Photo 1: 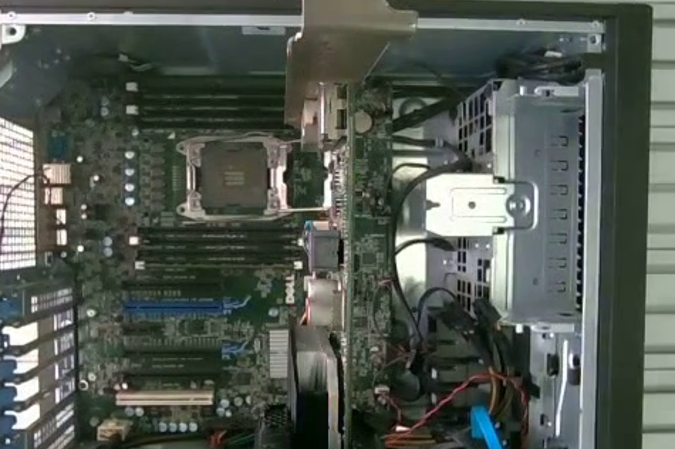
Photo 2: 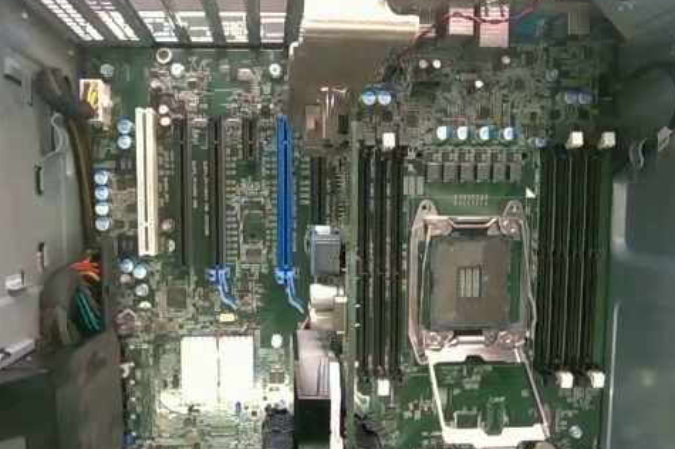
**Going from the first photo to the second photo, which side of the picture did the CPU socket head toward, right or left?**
right

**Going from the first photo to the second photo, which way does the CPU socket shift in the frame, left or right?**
right

